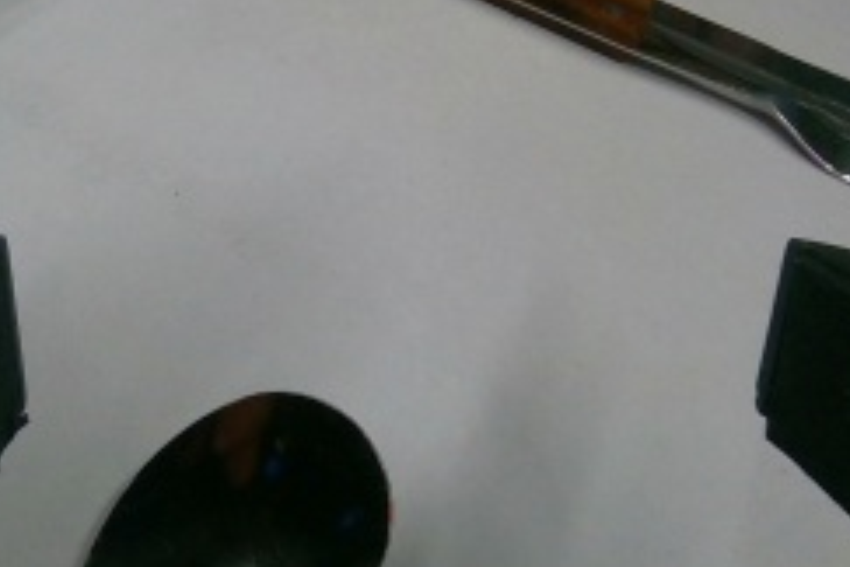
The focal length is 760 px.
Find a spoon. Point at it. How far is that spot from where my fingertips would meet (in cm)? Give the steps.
Where the fingertips would meet: at (386, 264), depth ≈ 11.4 cm
Spoon: at (236, 519), depth ≈ 11.1 cm
Ahead = object depth − fingertip depth = 11.1 − 11.4 = -0.3 cm
Right of the fingertips ≈ -2.2 cm
Down from the fingertips ≈ 3.7 cm
Total distance = √(ahead² + right² + down²) = √((-0.3)² + (-2.2)² + 3.7²) = 4.3 cm
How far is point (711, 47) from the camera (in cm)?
21.3
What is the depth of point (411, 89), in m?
0.195
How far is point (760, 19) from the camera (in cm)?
23.8
